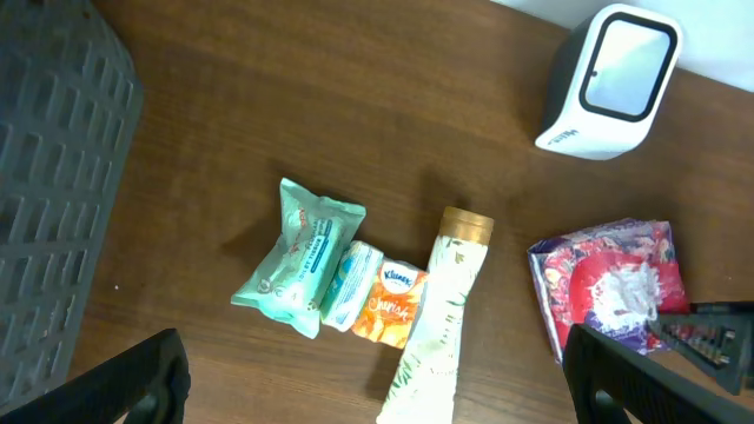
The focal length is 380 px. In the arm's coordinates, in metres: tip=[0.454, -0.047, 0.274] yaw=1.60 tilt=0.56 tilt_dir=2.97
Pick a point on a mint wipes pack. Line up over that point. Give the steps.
Mint wipes pack: pixel (284, 289)
Where the gripper would land: (341, 277)
Gap right in the image: about -0.046 m
Gap up in the image: about -0.011 m
Image right, in the arm's axes = (cos(yaw), sin(yaw)) = (cos(1.60), sin(1.60)) = (-0.029, 1.000)
Image up, in the arm's axes = (-sin(yaw), cos(yaw)) = (-1.000, -0.029)
Move = gap right * image right + gap up * image up = -0.046 * (-0.029, 1.000) + (-0.011) * (-1.000, -0.029) = (0.012, -0.046) m
New position = tip + move = (0.454, -0.047) + (0.012, -0.046) = (0.466, -0.093) m
Distance to move = sqrt(0.012^2 + (-0.046)^2) = 0.048 m
Lined up already (within 0.02 m)? 0.048 >= 0.02, so no
